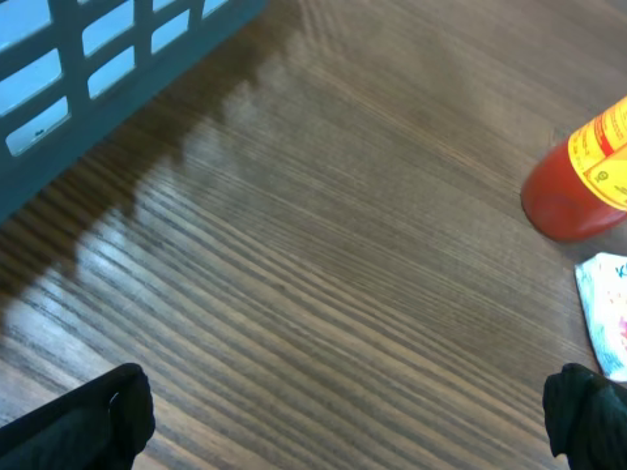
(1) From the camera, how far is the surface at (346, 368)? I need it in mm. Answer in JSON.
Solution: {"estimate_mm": 198}
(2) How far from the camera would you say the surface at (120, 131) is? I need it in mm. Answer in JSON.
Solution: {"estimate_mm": 229}
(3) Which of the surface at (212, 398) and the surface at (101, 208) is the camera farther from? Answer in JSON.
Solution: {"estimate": "surface at (101, 208)"}
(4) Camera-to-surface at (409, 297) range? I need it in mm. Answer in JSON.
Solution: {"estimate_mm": 224}
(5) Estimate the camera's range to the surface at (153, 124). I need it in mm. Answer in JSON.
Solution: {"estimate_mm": 235}
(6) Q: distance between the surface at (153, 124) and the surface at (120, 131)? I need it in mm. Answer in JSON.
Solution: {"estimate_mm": 16}
